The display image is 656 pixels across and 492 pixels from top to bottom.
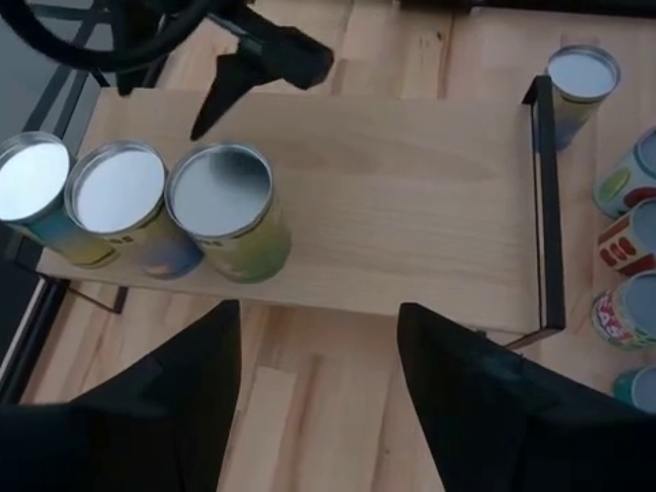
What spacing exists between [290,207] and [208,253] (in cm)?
9.7

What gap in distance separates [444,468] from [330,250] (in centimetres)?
26.8

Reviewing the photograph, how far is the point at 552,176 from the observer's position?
32.9 cm

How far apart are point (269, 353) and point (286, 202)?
0.604 feet

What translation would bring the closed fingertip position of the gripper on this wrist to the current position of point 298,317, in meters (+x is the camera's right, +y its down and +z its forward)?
(-0.033, 0.058, 0.373)

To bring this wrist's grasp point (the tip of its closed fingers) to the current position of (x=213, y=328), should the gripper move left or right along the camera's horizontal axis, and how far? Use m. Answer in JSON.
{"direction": "left", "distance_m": 0.023}

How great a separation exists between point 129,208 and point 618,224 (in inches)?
18.25

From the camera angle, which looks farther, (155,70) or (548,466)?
(155,70)

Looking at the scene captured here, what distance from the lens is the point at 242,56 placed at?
10.33 inches

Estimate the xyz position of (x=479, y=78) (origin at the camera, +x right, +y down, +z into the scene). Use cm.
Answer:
(19.3, -21.6, 59.1)

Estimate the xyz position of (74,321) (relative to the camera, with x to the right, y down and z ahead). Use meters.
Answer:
(-0.297, 0.089, 0.491)

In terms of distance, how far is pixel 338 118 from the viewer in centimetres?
39.8

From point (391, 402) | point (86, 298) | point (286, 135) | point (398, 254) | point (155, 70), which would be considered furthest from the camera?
point (155, 70)

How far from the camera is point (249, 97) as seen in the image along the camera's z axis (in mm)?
412

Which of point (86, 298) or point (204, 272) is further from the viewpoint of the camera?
point (86, 298)

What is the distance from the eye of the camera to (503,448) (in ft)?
0.223

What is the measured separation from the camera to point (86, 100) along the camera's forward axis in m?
0.417

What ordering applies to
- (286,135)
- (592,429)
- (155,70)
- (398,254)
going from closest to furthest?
(592,429)
(398,254)
(286,135)
(155,70)

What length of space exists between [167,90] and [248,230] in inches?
9.41

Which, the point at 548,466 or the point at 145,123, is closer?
the point at 548,466

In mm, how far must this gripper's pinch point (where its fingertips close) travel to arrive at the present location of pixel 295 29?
196

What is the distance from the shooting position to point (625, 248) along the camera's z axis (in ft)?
1.506

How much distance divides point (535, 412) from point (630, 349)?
0.478 meters

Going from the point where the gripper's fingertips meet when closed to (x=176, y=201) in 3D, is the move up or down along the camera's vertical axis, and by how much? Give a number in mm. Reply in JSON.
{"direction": "up", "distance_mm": 48}

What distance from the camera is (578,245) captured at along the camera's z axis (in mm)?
502

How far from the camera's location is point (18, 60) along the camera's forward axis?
1.855 m

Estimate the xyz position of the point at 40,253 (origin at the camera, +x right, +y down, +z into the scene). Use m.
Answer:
(-0.246, 0.006, 0.356)
